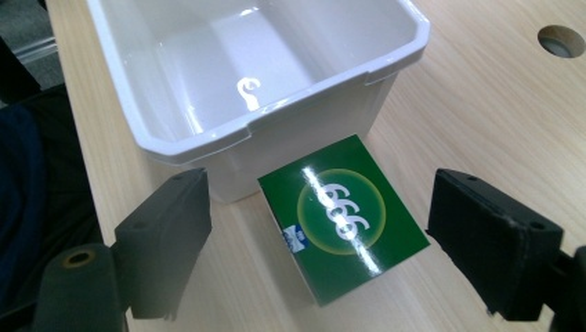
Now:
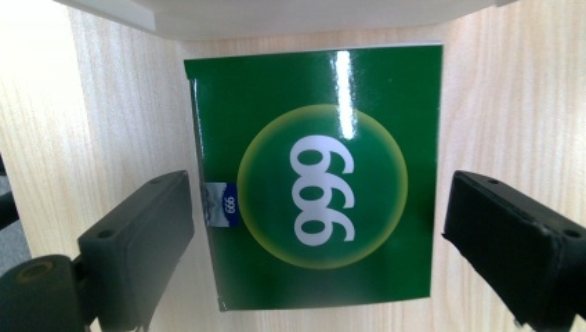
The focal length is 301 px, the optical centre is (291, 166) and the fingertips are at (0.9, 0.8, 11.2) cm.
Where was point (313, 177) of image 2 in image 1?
[333, 204]
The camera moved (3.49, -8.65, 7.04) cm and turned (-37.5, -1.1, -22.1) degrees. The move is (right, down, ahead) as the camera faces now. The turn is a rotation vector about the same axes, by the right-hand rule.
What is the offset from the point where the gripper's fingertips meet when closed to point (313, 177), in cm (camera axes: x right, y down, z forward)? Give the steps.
In image 1: (333, 204)
Lens distortion: small
Without the rotation = (333, 204) rotated by (37.5, 1.1, 22.1) degrees = (367, 13)
Parallax in y = 13 − 177 = -164 px
Pixels from centre = 13 − 166 = -153 px
Depth = (focal length × move down − pixels from centre × move ahead) / parallax = (301 × (-8.65) − (-153) × 7.04) / (-164) = (-2603.65 − (-1077.12)) / (-164) = -1526.53 / (-164) = 9.3 cm
Right of the camera = (x − centre x) × depth / focal length = (313 − 291) × 9.3 / 301 = 0.7 cm
Down from the camera = (y − centre y) × depth / focal length = (177 − 166) × 9.3 / 301 = 0.3 cm
From the fingertips = (right, down, depth) − fingertips = (0.7, 0.3, 9.3) − (0.9, 0.8, 11.2) = (-0.2, -0.5, -1.9) cm
Between the fingers? maybe
